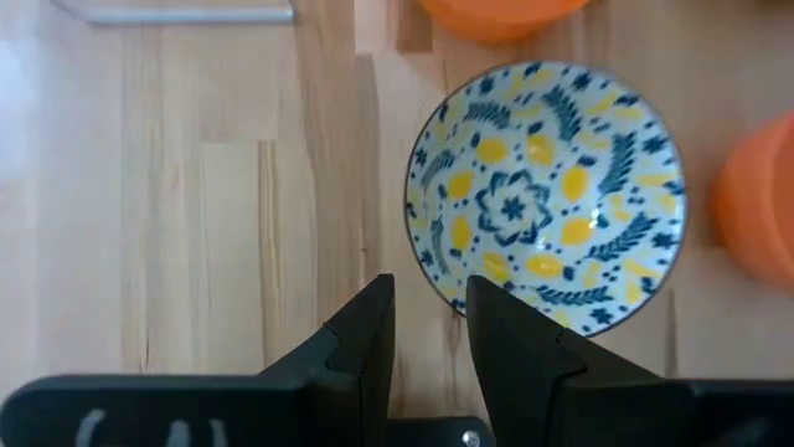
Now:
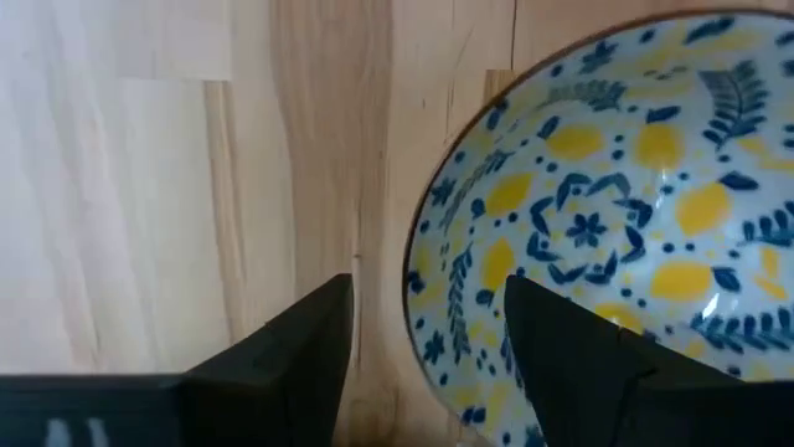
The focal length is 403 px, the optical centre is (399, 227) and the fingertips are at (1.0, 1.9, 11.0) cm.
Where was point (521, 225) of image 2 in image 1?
[471, 208]
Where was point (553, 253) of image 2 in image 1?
[496, 226]
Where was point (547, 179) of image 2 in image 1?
[482, 177]
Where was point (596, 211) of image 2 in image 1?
[516, 195]
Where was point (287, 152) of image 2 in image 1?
[312, 183]
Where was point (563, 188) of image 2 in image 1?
[493, 181]
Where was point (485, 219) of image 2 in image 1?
[448, 200]
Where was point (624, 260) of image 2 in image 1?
[541, 225]
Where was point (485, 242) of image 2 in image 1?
[450, 217]
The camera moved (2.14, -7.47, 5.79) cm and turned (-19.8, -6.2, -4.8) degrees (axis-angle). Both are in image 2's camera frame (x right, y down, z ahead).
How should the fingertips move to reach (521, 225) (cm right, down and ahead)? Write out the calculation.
In image 1: (471, 208)
Lens distortion: small
Without the rotation = (471, 208) rotated by (19.8, 6.2, 4.8) degrees = (533, 67)
Shift in y = 67 - 225 = -158 px
Pixels from centre = 67 - 227 = -160 px
Depth = (focal length * move down - pixels from centre * move ahead) / shift = (403 * (-7.47) - (-160) * 5.79) / (-158) = (-3010.41 - (-926.4)) / (-158) = -2084.01 / (-158) = 13.2 cm
Right of the camera = (x - centre x) * depth / focal length = (521 - 399) * 13.2 / 403 = 4.0 cm
Down from the camera = (y - centre y) * depth / focal length = (225 - 227) * 13.2 / 403 = -0.1 cm
From the fingertips = (right, down, depth) - fingertips = (4.0, -0.1, 13.2) - (1.0, 1.9, 11.0) = (3.0, -2.0, 2.2) cm
Between the fingers? no
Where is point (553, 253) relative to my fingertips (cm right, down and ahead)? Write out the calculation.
In image 1: (496, 226)
Lens distortion: small
Without the rotation = (496, 226) rotated by (19.8, 6.2, 4.8) degrees = (557, 89)
Shift in y = 89 - 253 = -164 px
Pixels from centre = 89 - 227 = -138 px
Depth = (focal length * move down - pixels from centre * move ahead) / shift = (403 * (-7.47) - (-138) * 5.79) / (-164) = (-3010.41 - (-799.02)) / (-164) = -2211.39 / (-164) = 13.5 cm
Right of the camera = (x - centre x) * depth / focal length = (553 - 399) * 13.5 / 403 = 5.2 cm
Down from the camera = (y - centre y) * depth / focal length = (253 - 227) * 13.5 / 403 = 0.9 cm
From the fingertips = (right, down, depth) - fingertips = (5.2, 0.9, 13.5) - (1.0, 1.9, 11.0) = (4.2, -1.0, 2.5) cm
Between the fingers? no
